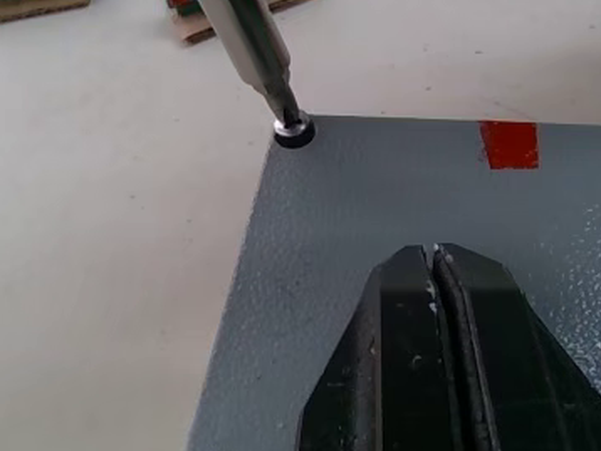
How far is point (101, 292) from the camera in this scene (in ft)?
0.560

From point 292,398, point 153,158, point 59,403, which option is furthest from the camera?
point 153,158

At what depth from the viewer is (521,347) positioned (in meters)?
0.071

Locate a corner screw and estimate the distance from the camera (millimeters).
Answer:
(289,124), 117 millimeters

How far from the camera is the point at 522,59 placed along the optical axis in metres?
0.191

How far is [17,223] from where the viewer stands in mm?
187

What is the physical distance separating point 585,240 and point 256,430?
2.26 inches

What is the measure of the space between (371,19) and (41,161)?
0.109 meters

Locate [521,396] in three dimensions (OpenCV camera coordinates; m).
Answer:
(0.022, 0.017, 0.063)

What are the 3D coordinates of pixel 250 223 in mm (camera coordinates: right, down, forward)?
(-8, 0, 111)

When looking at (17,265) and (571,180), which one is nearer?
(571,180)

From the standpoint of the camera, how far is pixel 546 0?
0.663ft

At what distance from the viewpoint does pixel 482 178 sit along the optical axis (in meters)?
0.108

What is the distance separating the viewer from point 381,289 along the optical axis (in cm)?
8.5

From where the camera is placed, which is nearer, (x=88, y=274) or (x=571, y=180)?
(x=571, y=180)

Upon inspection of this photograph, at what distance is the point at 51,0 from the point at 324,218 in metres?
0.169

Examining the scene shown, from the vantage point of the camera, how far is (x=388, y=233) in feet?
0.347
